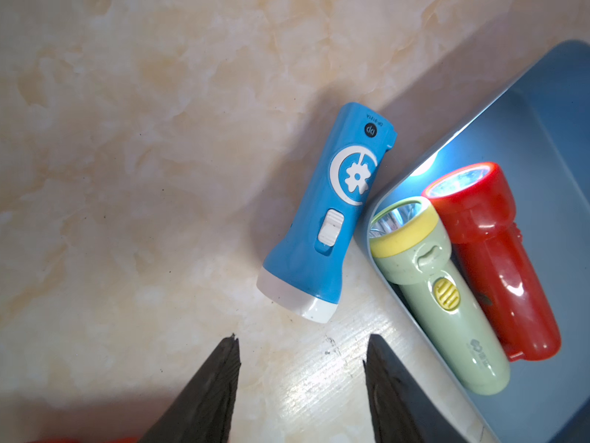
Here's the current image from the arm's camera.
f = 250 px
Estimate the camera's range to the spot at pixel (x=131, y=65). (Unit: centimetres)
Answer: 15 cm
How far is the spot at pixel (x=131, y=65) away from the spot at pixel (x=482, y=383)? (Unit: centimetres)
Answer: 28 cm
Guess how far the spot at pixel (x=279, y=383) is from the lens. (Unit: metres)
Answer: 0.17 m
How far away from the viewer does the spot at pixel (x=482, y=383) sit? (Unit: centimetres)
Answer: 15 cm
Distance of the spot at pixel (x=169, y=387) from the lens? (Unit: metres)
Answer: 0.16 m
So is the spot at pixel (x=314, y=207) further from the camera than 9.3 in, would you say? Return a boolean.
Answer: False
